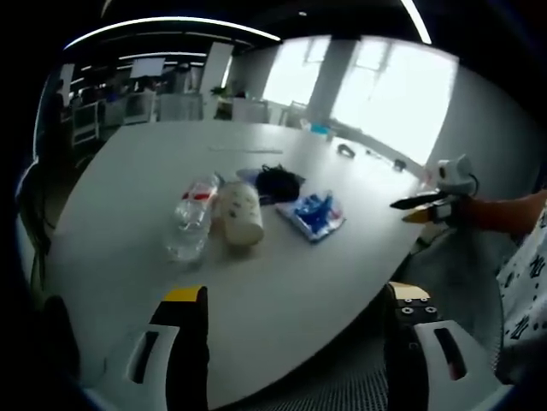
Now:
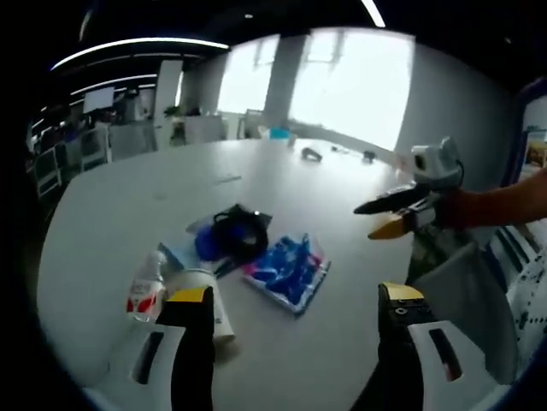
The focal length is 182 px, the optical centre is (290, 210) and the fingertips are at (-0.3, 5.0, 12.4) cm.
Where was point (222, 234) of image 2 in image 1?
[265, 180]
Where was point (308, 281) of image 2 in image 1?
[326, 224]
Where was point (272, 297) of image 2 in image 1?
[297, 225]
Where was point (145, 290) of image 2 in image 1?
[203, 188]
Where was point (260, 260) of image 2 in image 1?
[291, 203]
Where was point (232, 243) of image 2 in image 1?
[271, 187]
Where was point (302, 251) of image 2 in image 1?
[325, 206]
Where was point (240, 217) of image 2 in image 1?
[280, 173]
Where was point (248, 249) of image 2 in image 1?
[283, 193]
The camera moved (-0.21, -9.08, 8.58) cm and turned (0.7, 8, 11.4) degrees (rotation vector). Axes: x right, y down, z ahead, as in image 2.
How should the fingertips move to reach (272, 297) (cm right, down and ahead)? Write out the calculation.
Same point in image 1: (297, 225)
Lens distortion: too large to triangulate
Depth by eye ≈ 24.5 cm
Right of the camera ≈ -2.6 cm
Down from the camera ≈ 12.8 cm
Offset = (right, down, depth) - fingertips = (-2.6, 12.8, 24.5) - (-0.3, 5.0, 12.4) = (-2.3, 7.8, 12.1) cm
Is that point where the fingertips would close? no
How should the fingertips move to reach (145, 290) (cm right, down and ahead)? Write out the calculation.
Same point in image 1: (203, 188)
Lens distortion: too large to triangulate
Depth by eye ≈ 14.4 cm
Right of the camera ≈ -16.7 cm
Down from the camera ≈ 9.2 cm
Offset = (right, down, depth) - fingertips = (-16.7, 9.2, 14.4) - (-0.3, 5.0, 12.4) = (-16.4, 4.2, 2.0) cm
Is that point where the fingertips would close? no
